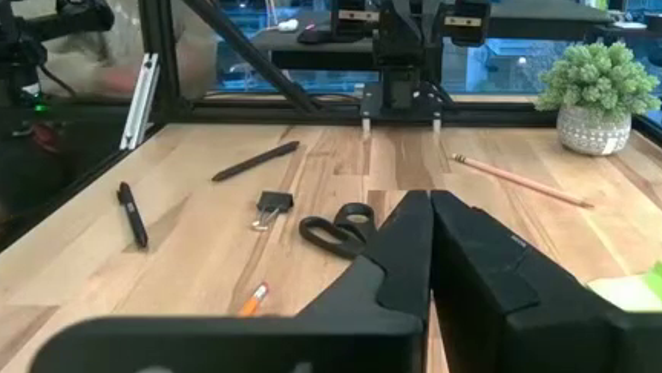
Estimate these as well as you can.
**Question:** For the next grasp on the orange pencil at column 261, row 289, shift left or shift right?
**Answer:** left

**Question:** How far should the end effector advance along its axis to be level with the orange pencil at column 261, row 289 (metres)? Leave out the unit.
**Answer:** 0.217

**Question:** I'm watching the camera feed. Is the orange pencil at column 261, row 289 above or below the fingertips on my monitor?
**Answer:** below

